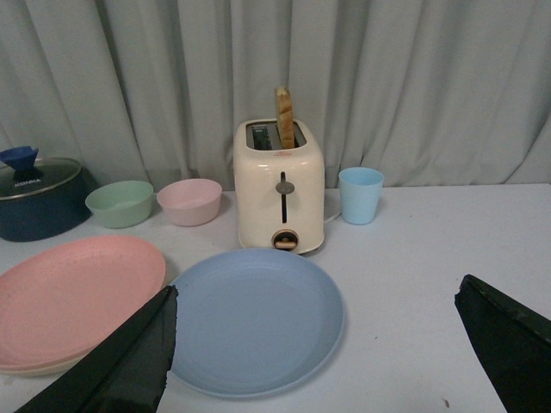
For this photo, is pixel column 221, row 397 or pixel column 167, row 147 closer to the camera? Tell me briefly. Going with pixel column 221, row 397.
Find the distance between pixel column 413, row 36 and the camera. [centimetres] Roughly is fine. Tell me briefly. About 55 centimeters from the camera.
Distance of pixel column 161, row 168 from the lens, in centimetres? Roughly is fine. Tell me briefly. Looks like 69 centimeters.
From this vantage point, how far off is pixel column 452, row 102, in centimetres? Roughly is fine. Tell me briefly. 62 centimeters, roughly.
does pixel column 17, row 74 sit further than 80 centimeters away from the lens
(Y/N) N.
